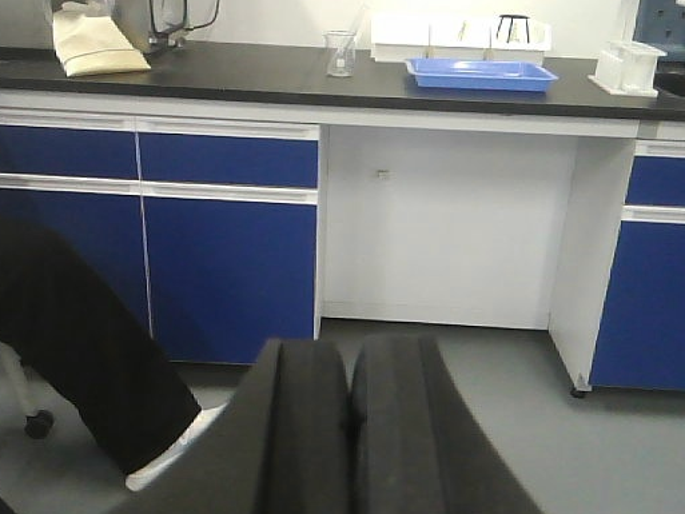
> Which is farther out, pixel (223, 479) or pixel (629, 126)?
pixel (629, 126)
> what is distance of pixel (250, 211) to the camera
(in meters)
1.47 metres
> Determine whether pixel (522, 158) is positioned at a distance of less than 4.1 metres from the camera. (yes/no)
yes
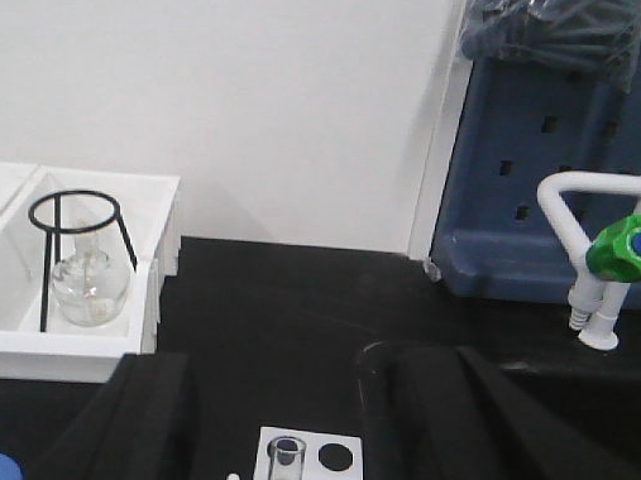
> Which is farther out, pixel (607, 428) or pixel (454, 411)?
pixel (607, 428)
> what is distance of pixel (586, 49) to the camera
(in meters)
0.61 metres
> Determine whether pixel (410, 205) is positioned at a distance of less than 0.3 metres from the camera. (yes/no)
no
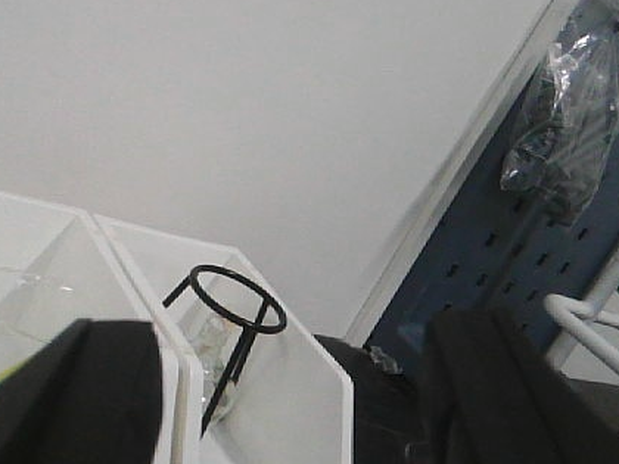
> Which is farther out, pixel (355, 143) or pixel (118, 338)?
pixel (355, 143)
> what is distance of pixel (260, 109) to the camera
(in meters)
0.71 metres
> Determine whether pixel (267, 122) is positioned at a distance of less than 0.5 metres from the camera. (yes/no)
no
